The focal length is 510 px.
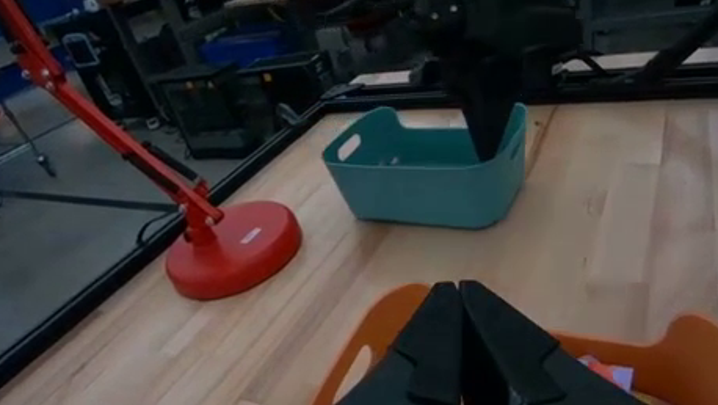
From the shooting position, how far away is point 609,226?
0.45m

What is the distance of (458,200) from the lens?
0.48 m

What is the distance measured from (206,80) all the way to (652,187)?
2.88 metres

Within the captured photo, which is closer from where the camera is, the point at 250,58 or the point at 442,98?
the point at 442,98

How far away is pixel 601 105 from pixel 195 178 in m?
0.51

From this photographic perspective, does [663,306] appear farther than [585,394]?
Yes

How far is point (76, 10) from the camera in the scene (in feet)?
12.47

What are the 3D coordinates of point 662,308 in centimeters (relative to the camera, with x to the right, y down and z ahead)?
(22.4, 7.8, 35.3)

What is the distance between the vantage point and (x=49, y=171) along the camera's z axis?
376.4 centimetres

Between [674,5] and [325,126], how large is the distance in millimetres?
2538

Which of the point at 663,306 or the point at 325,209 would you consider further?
the point at 325,209

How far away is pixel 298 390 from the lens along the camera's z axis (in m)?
0.39

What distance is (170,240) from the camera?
0.64m

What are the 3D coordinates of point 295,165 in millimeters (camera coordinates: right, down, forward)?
(-90, -53, 746)

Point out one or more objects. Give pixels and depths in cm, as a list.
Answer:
- orange bin (690,358): 25.2 cm

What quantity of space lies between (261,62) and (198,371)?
8.464 feet

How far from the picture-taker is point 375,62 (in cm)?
376.4

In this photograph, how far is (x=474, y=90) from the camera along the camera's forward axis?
419mm
